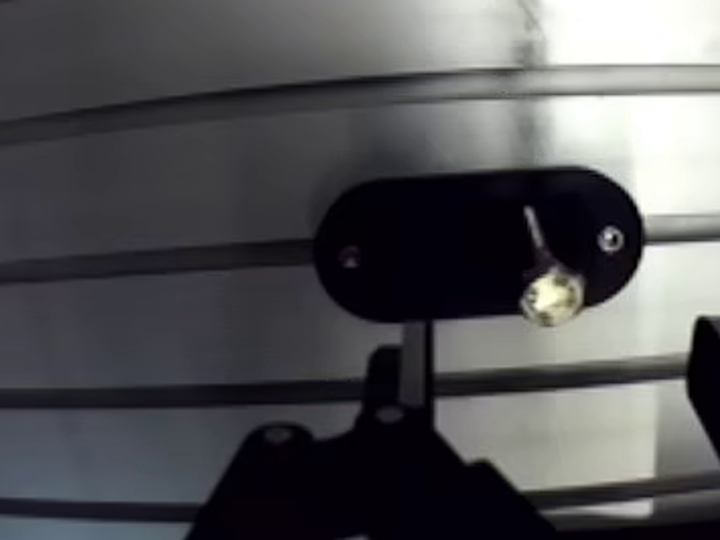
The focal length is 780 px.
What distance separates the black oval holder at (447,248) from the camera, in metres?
approximately 0.240 metres
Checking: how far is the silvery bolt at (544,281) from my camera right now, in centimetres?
approximately 19.6 centimetres
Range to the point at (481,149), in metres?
approximately 0.242 metres
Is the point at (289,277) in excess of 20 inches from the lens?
nope
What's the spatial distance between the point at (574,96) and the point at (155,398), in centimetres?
approximately 18.1 centimetres
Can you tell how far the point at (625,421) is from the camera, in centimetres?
approximately 26.2 centimetres
